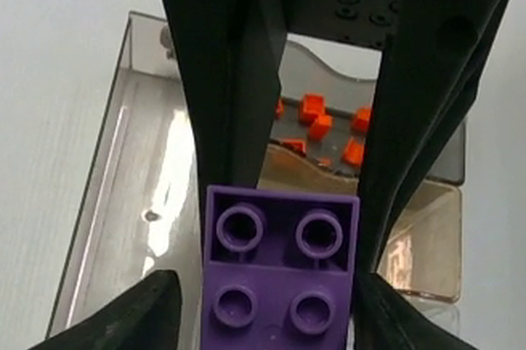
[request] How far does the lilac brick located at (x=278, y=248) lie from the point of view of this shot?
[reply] 13.3 cm.
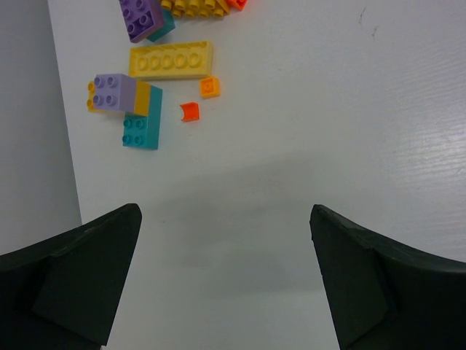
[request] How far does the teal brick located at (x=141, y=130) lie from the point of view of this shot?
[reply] 28.6 cm.
